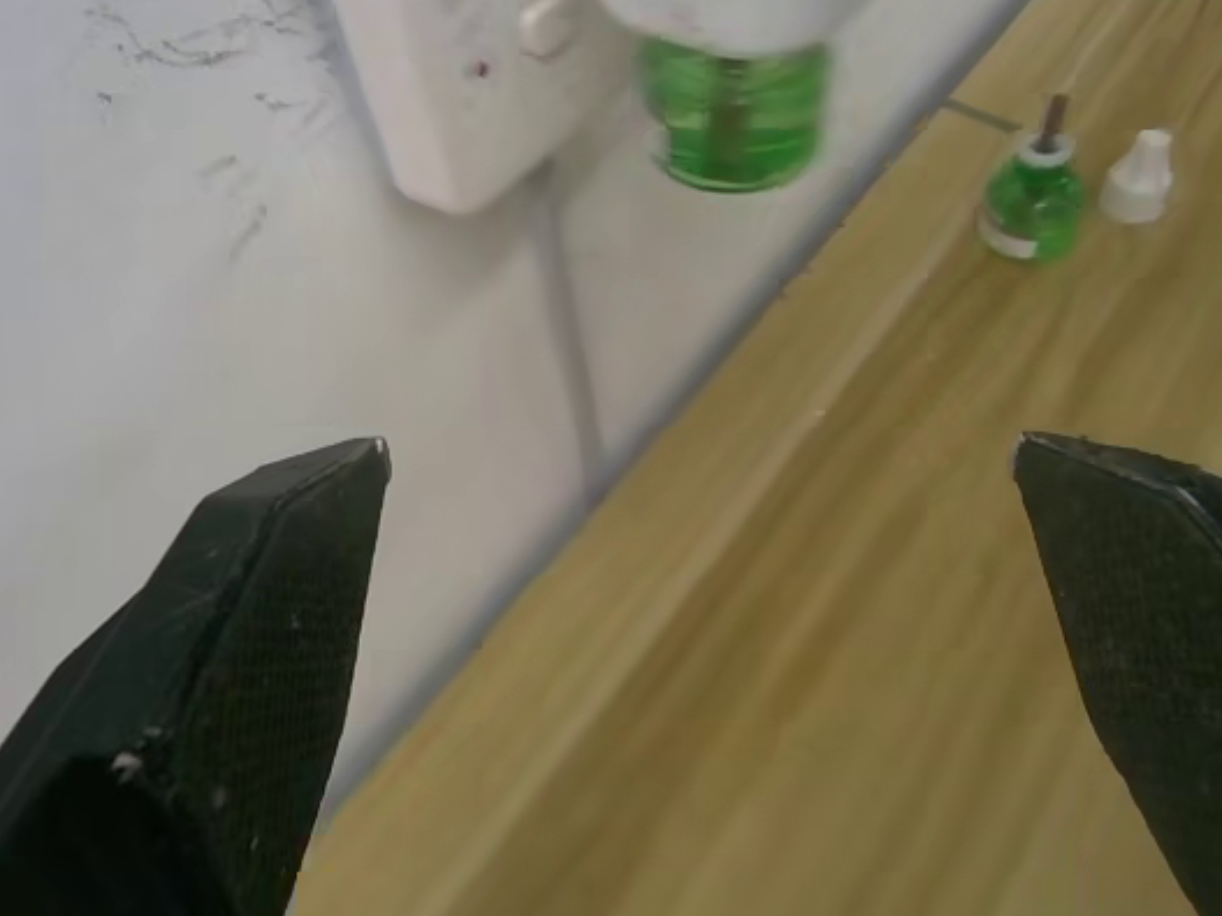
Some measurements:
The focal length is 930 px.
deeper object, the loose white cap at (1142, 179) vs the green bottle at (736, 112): the loose white cap
